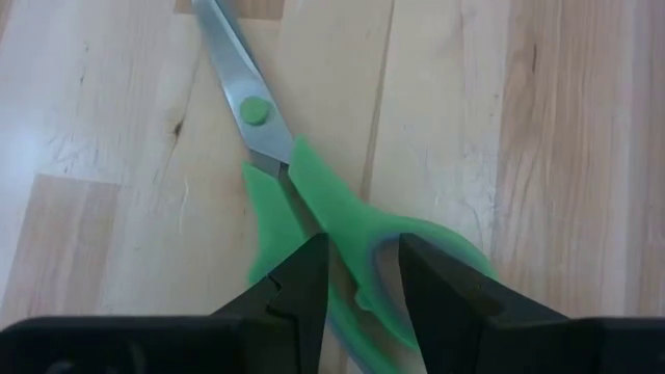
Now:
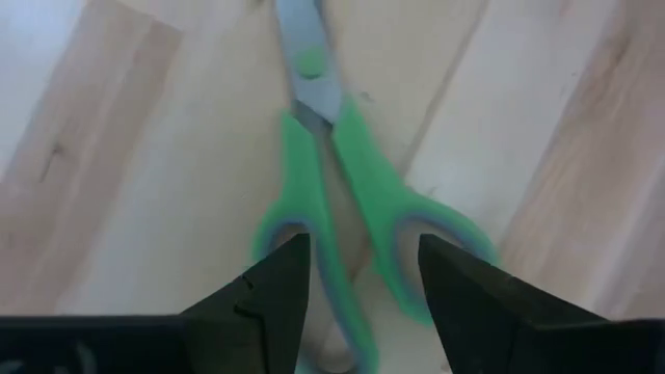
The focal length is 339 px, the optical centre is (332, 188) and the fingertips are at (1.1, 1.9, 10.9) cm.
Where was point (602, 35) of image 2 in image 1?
[509, 50]
